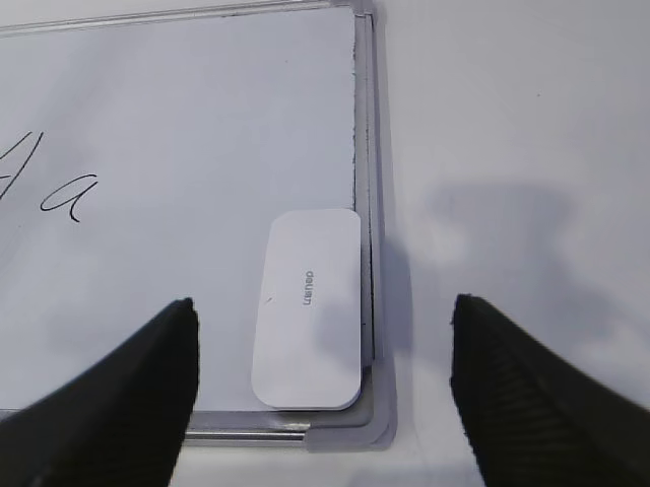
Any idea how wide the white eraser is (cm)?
About 6.0 cm.
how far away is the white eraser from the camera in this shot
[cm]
About 29.0 cm.
